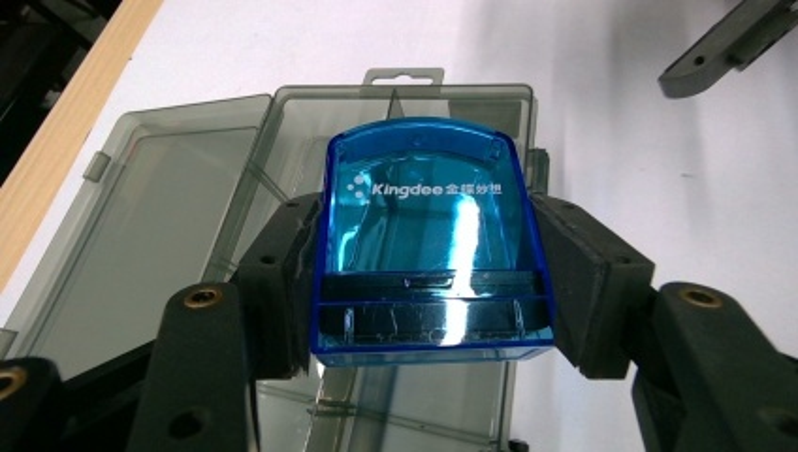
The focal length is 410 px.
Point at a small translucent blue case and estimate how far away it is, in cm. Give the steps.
Pixel: (433, 287)
Edge pixels: (424, 119), (433, 360)
Size in the image = sqrt((433 - 424)^2 + (360 - 119)^2) = 241 px
Actual size ≈ 5.5 cm
Depth = focal length * actual size / size in the image = 410 * 5.5 / 241 = 9.4 cm
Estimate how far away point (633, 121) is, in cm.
20.8
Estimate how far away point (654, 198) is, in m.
0.189
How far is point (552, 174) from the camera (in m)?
0.206
